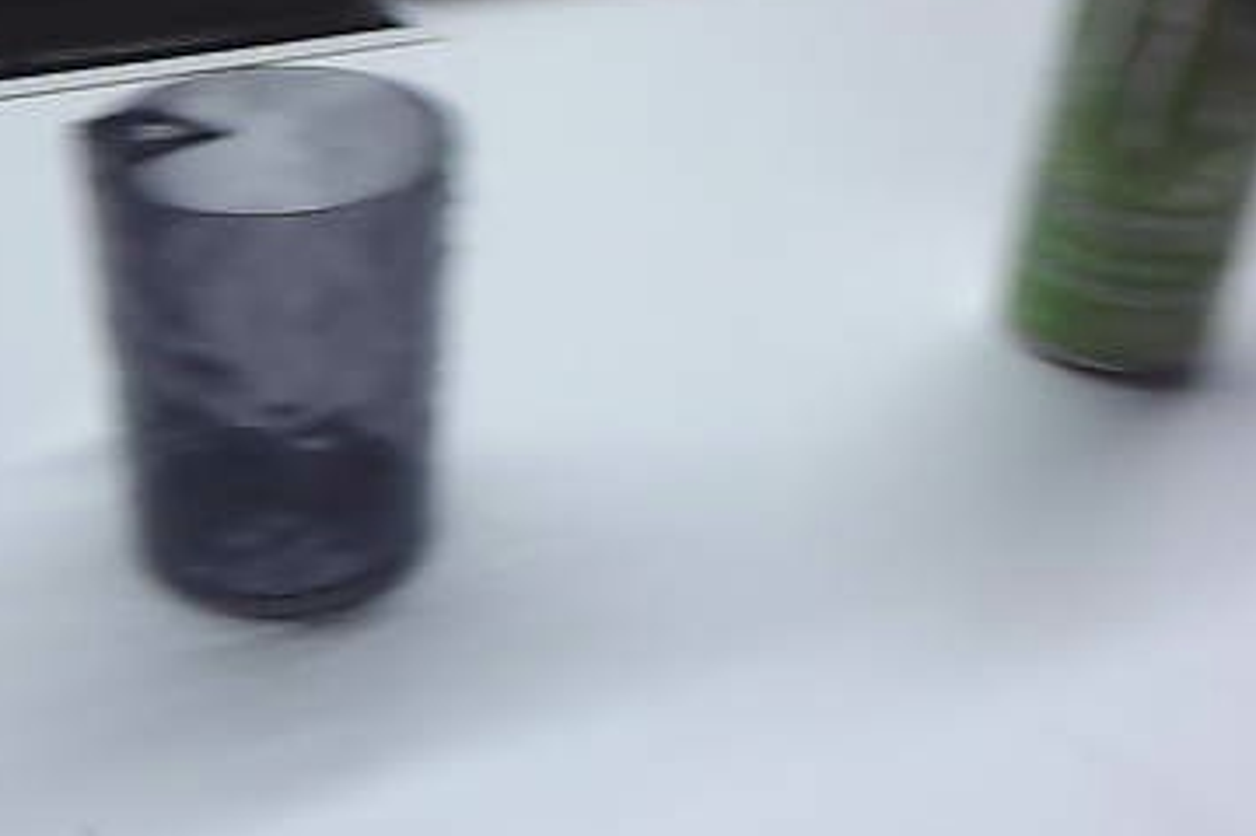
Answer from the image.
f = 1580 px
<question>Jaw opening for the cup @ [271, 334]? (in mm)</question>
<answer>67 millimetres</answer>
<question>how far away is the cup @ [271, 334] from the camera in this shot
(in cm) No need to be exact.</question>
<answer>31 centimetres</answer>
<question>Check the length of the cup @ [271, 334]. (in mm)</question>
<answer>123 millimetres</answer>
